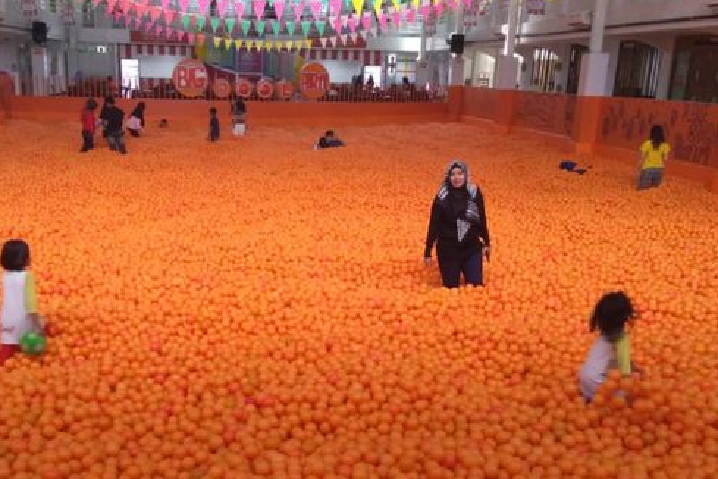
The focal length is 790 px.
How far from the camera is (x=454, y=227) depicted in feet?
25.6

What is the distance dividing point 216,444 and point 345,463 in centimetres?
88

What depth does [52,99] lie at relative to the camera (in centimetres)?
2473

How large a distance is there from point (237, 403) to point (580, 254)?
588 centimetres

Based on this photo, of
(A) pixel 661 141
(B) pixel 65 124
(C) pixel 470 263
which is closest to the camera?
(C) pixel 470 263

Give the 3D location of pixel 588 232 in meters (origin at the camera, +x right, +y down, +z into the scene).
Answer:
(3.16, -0.08, 11.30)

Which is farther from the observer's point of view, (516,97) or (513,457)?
(516,97)

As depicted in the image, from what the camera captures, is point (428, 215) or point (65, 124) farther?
point (65, 124)

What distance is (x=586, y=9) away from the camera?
24484 millimetres

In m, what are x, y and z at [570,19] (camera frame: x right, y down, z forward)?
(5.85, -6.10, 23.02)

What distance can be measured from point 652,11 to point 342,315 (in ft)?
55.2

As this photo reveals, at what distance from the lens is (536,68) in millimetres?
34276

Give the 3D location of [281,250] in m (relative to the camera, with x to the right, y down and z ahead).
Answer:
(-0.96, 0.14, 9.65)

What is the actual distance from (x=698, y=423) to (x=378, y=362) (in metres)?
2.25

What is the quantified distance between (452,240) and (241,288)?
2.16 meters

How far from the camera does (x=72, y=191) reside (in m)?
13.1

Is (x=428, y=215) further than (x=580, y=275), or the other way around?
(x=428, y=215)

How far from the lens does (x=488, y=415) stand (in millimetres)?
5416

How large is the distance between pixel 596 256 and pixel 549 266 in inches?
39.9

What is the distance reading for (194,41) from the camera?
3898cm

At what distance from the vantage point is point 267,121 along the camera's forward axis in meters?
26.1

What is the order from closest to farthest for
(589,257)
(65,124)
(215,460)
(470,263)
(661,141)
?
(215,460), (470,263), (589,257), (661,141), (65,124)

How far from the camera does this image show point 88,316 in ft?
22.5
